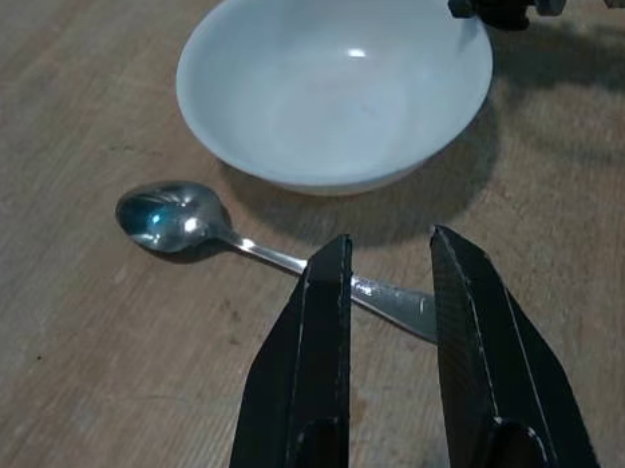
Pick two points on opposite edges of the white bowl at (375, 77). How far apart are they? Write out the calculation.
Actual span: about 15.3 cm
Edges: (177, 77), (490, 77)
Span in pixels = 490 - 177 = 313 px
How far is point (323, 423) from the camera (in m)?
0.065
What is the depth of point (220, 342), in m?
0.234
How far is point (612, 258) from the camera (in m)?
0.251
